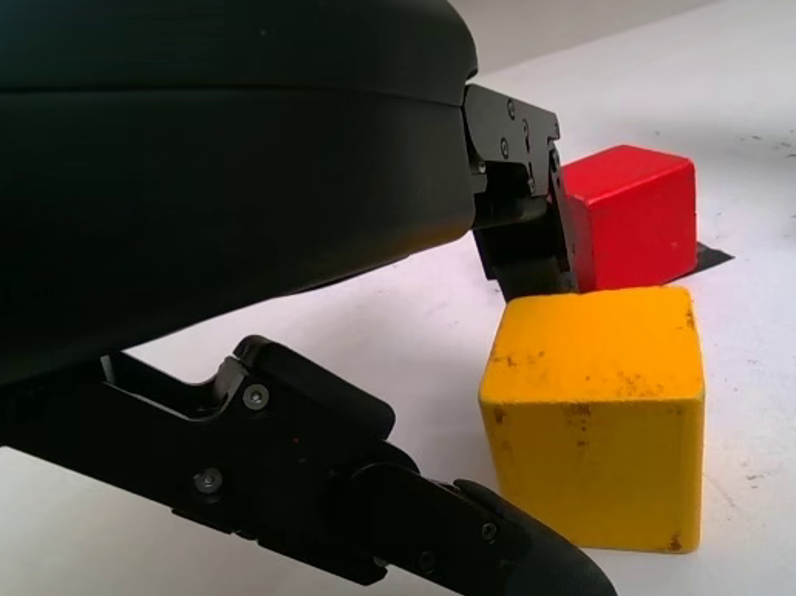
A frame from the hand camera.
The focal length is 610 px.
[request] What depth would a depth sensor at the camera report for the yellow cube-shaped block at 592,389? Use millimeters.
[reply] 124 millimetres
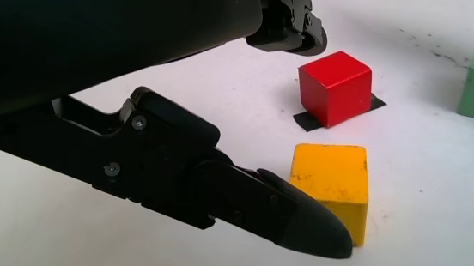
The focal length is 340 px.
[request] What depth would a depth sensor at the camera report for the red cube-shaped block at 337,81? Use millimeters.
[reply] 281 millimetres
